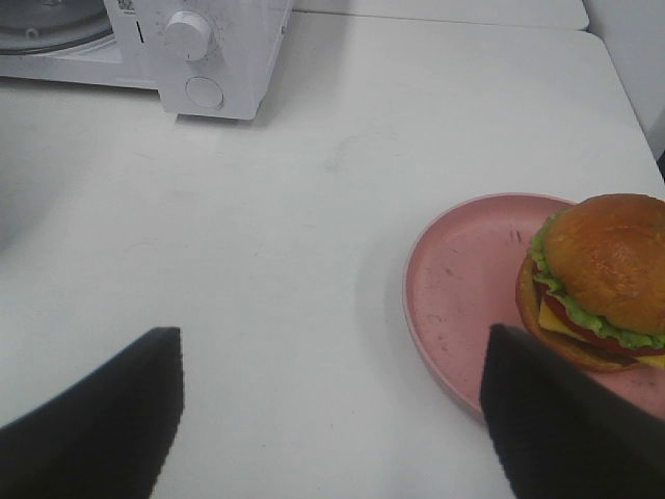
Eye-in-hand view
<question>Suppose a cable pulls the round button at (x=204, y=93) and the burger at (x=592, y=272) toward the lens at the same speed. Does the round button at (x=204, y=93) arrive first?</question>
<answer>no</answer>
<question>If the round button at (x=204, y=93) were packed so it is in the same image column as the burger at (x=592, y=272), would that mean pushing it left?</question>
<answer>no</answer>
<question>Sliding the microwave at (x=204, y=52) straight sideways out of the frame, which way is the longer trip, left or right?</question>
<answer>right</answer>
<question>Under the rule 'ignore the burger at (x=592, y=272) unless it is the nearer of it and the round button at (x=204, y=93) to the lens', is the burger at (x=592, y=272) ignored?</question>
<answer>no</answer>
